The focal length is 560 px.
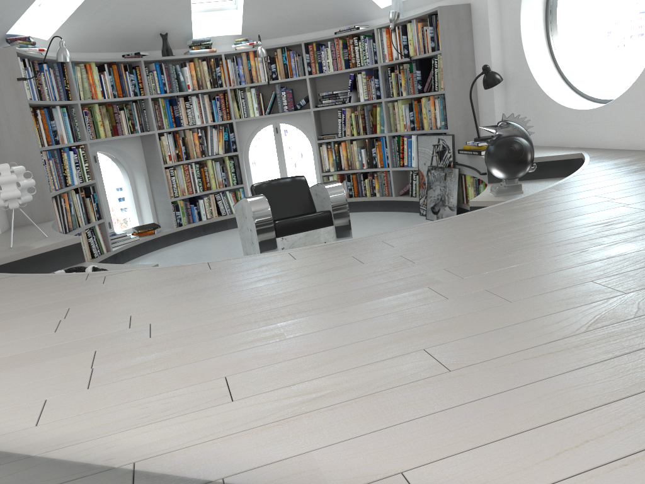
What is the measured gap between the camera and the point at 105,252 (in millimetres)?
5547

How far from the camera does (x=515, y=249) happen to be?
2.06 metres

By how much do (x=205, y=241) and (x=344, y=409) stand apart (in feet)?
17.5

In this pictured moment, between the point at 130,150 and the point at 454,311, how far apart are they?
545 cm

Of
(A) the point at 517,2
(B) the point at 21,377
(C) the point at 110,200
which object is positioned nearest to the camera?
(B) the point at 21,377

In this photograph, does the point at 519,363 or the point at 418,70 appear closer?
the point at 519,363

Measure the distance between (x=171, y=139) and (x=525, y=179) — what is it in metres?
3.84

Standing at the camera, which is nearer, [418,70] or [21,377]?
[21,377]

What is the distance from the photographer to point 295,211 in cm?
497

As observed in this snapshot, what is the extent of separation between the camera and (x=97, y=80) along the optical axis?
5577 millimetres

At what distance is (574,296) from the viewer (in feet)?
5.10

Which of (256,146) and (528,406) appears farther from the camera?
(256,146)

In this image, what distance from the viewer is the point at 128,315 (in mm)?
1925

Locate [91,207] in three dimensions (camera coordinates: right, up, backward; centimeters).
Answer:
(-224, 18, -539)

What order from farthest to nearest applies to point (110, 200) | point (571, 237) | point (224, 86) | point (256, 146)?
point (256, 146), point (110, 200), point (224, 86), point (571, 237)

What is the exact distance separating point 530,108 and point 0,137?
4429mm

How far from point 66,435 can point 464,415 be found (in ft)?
2.74

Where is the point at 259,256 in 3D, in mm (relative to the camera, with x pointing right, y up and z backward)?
(-280, -139, -2468)

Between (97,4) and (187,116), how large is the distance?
1528 mm

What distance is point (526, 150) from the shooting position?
3.77 m

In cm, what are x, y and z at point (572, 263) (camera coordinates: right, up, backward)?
(82, -12, -183)

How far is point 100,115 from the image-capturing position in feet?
18.6

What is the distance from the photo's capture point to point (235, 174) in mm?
6754
